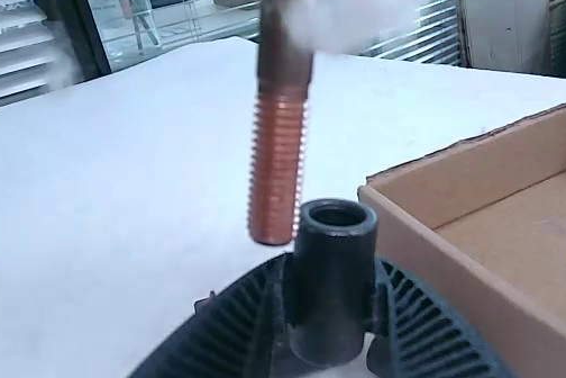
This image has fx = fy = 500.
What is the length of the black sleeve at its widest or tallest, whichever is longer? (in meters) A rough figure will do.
0.04 m

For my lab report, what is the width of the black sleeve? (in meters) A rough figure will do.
0.02 m

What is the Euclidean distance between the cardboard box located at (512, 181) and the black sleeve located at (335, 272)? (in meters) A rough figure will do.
0.18 m

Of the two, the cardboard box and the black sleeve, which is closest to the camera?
the black sleeve

